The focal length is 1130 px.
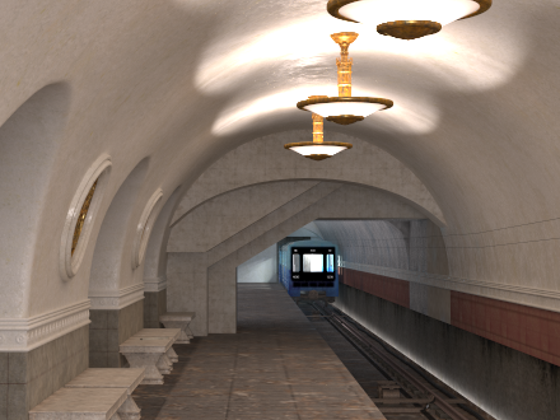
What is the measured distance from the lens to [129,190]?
14253 millimetres

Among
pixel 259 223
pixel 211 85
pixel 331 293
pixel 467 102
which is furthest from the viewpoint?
pixel 331 293

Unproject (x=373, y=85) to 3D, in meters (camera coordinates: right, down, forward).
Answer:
(1.25, -1.67, 15.22)

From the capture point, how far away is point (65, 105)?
25.7ft

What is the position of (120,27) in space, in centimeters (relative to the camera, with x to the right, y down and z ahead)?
(-107, -122, 746)

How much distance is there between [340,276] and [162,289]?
94.2 feet

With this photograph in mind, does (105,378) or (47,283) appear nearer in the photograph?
(47,283)

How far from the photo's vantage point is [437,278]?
77.3 feet

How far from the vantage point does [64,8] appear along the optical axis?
240 inches

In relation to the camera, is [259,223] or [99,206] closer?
[99,206]

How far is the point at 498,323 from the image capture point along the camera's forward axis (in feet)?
58.9

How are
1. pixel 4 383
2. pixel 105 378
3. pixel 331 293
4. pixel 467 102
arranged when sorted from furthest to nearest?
pixel 331 293 > pixel 467 102 > pixel 105 378 > pixel 4 383

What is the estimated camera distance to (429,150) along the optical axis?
18318 mm

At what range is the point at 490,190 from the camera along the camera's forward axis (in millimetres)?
16564

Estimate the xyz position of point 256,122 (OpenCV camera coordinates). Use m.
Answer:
(-0.39, -1.44, 18.61)

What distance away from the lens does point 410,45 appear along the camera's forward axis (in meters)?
12.1

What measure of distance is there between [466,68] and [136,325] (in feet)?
23.3

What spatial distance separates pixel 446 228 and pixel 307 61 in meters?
8.94

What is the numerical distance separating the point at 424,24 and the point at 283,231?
671 inches

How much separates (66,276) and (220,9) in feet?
9.42

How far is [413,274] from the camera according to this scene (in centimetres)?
2707

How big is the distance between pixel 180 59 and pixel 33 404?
3.24 metres

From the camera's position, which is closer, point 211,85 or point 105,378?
point 105,378
